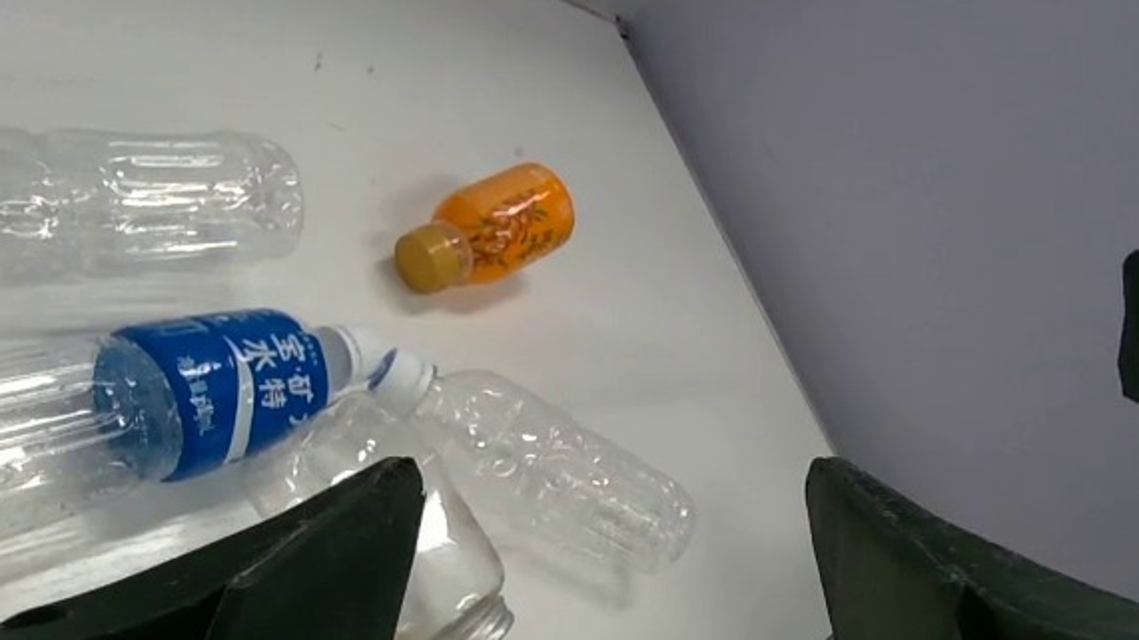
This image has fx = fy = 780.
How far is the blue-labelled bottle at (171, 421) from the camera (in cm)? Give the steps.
Real span ≈ 6.0 cm
Edges: (141, 326), (189, 476)
Apparent span = sqrt((189 - 141)^2 + (476 - 326)^2) = 157 px
Depth = focal length * real span / apparent span = 780 * 6.0 / 157 = 29.8 cm
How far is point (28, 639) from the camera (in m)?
0.062
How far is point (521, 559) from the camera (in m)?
0.450
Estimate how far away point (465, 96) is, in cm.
62.6
